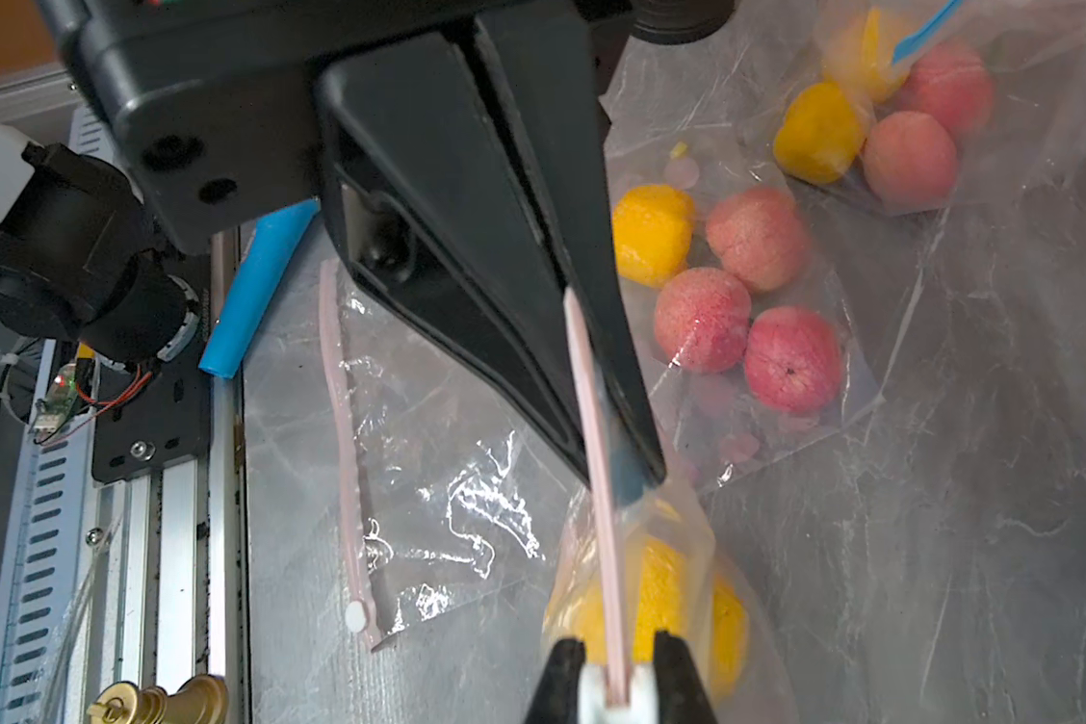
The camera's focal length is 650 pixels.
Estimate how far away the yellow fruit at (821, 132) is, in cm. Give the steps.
Actual size ≈ 5.7 cm
Endpoints: (784, 114), (858, 151)
Size in the image = √((858 - 784)² + (151 - 114)²) = 83 px
Distance = focal length × actual size / size in the image = 650 × 5.7 / 83 = 44.6 cm
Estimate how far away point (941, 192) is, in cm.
44.5
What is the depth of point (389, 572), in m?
0.381
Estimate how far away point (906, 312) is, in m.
0.444
